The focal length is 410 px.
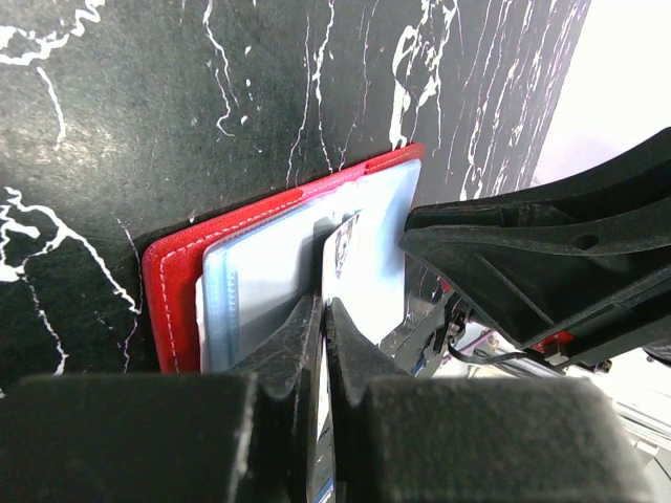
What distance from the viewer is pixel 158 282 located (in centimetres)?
9.6

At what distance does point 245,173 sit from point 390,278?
123 millimetres

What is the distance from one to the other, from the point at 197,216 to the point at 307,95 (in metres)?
0.05

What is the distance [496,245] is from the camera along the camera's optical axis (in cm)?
18.6

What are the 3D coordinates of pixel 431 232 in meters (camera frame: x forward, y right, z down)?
(0.197, 0.049, -0.011)

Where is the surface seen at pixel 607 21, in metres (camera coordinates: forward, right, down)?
(0.561, 0.386, -0.322)

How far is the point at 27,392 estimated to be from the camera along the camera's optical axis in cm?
3.4

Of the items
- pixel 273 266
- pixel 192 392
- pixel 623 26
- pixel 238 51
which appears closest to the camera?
pixel 192 392

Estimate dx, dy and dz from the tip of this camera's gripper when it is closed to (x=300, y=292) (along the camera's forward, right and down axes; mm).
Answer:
(-2, -8, -5)

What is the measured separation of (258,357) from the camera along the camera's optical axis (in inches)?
3.54

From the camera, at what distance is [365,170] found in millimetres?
170

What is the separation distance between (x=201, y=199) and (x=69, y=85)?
40mm

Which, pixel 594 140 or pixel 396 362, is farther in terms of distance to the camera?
pixel 594 140

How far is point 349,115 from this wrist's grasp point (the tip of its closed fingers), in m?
0.07

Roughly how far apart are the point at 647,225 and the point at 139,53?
0.17 metres

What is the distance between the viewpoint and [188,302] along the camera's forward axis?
0.10m

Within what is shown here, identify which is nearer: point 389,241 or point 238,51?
point 238,51

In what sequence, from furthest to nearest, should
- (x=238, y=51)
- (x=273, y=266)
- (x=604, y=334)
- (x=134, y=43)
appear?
(x=604, y=334) > (x=273, y=266) > (x=238, y=51) > (x=134, y=43)

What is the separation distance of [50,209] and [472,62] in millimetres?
235

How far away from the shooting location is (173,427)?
32 mm

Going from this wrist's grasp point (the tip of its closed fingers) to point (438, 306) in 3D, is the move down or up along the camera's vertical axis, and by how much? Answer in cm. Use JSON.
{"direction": "down", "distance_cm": 3.2}

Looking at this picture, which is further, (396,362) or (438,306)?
(438,306)

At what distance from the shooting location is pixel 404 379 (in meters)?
0.03

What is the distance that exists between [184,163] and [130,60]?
0.98 inches

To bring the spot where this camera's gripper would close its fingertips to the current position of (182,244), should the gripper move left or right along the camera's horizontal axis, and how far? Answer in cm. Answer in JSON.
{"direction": "left", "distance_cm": 3.3}

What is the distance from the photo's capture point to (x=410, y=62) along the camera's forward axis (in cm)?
17.4

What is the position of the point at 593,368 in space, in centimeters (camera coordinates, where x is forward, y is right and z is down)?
(40.0, 26.2, 11.2)
